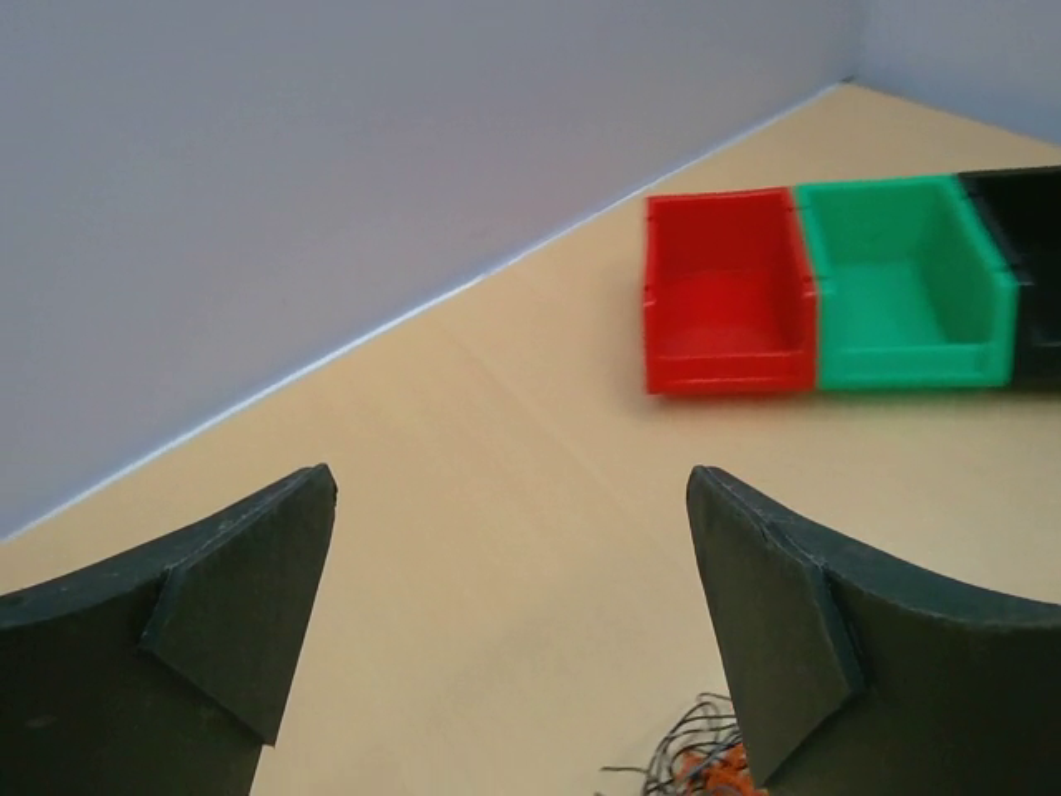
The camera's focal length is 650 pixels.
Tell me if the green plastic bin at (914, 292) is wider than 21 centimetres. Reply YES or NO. NO
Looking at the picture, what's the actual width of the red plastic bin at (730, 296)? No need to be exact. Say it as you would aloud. twelve centimetres
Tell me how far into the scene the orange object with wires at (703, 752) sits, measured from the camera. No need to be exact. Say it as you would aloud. thirty-four centimetres
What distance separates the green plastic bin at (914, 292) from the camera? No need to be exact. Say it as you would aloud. fifty-three centimetres
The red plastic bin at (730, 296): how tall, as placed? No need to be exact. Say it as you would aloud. eight centimetres
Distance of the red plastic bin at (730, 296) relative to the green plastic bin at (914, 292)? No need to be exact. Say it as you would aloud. fifteen centimetres
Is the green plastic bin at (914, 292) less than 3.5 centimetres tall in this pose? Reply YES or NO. NO
